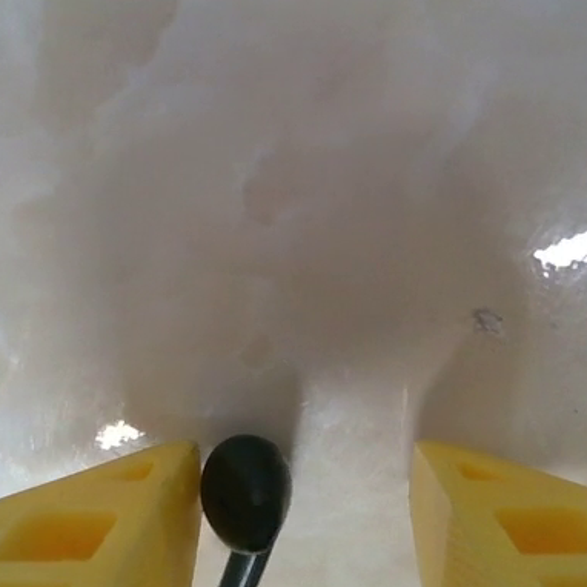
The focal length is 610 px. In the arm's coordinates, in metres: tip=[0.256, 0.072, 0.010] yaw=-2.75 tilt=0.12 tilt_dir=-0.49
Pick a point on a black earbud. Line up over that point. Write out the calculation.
Black earbud: at (246, 486)
Going straight down, the gripper lands at: (307, 469)
Offset right in the image ≈ -0.008 m
Offset up in the image ≈ 0.001 m
Image right, in the arm's axes = (cos(yaw), sin(yaw)) = (cos(-2.75), sin(-2.75)) = (-0.924, -0.382)
Image up, in the arm's axes = (-sin(yaw), cos(yaw)) = (0.382, -0.924)
Move = offset right × image right + offset up × image up = -0.008 × (-0.924, -0.382) + 0.001 × (0.382, -0.924) = (0.008, 0.002) m
Target = tip + move = (0.256, 0.072) + (0.008, 0.002) = (0.264, 0.074) m
Length of the move = √(0.008² + 0.002²) = 0.008 m
Lined up before moving (within 0.02 m)? 0.008 < 0.02, so yes
